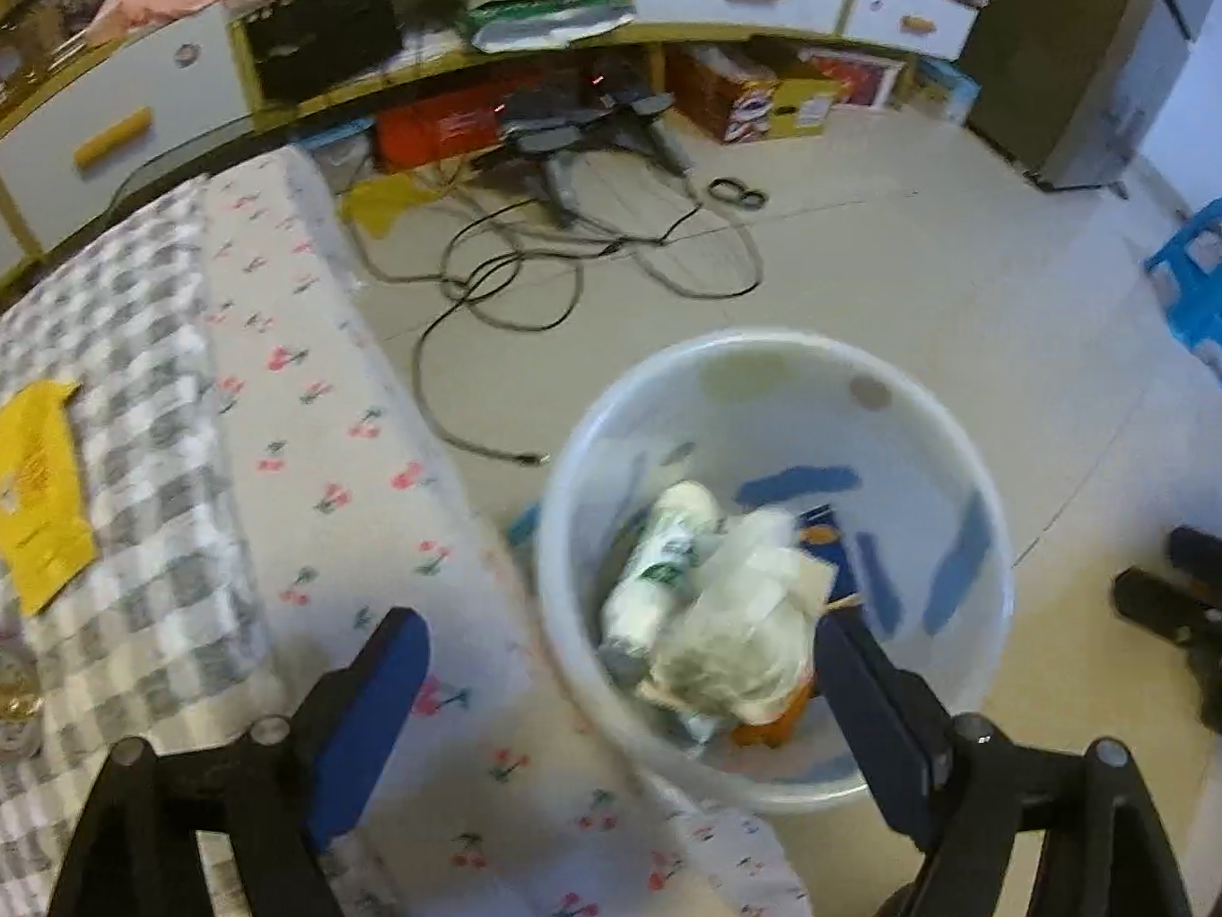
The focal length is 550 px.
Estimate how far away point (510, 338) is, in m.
0.586
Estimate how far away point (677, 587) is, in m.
0.254
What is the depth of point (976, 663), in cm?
16.4
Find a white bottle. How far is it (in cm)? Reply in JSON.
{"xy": [684, 517], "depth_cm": 28.9}
